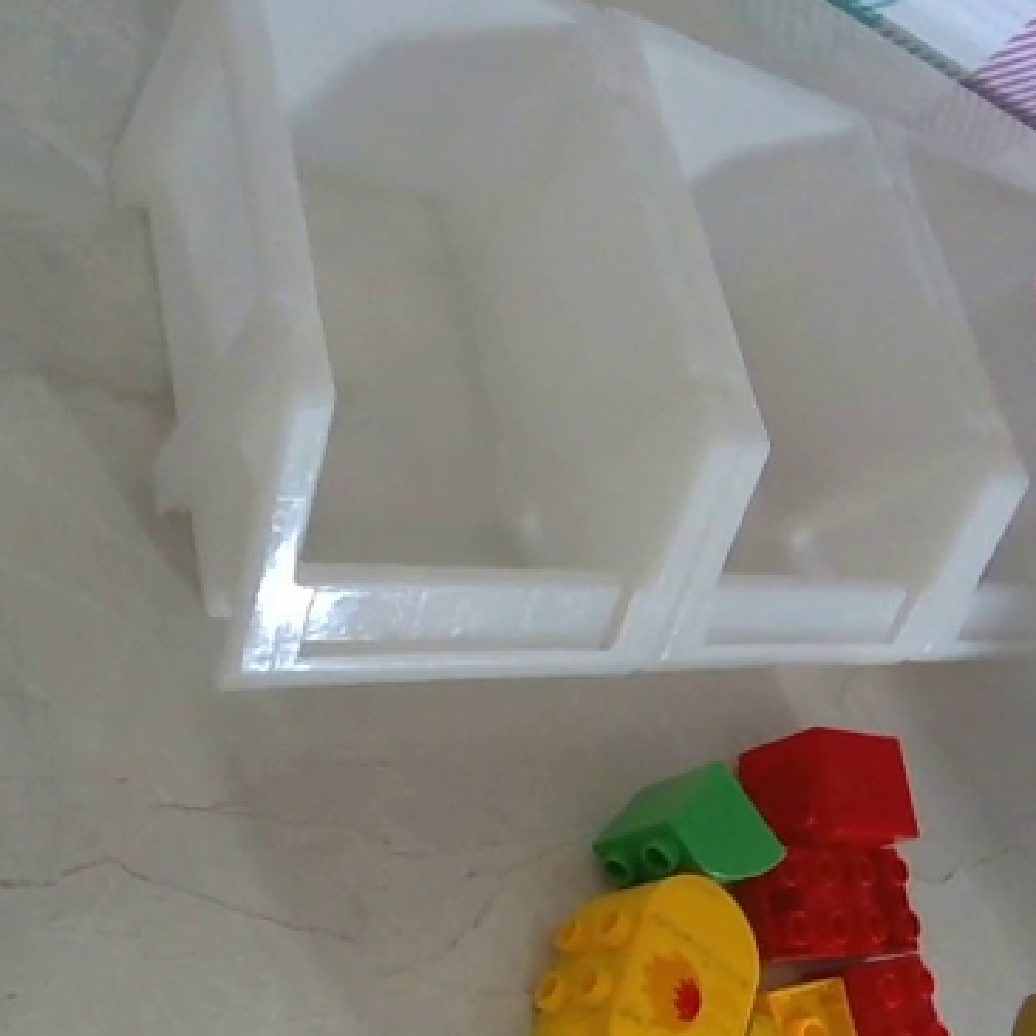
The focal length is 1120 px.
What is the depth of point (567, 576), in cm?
27.4
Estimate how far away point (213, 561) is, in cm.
26.0
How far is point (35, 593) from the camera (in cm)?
24.8
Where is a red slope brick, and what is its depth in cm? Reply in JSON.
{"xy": [827, 785], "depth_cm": 31.9}
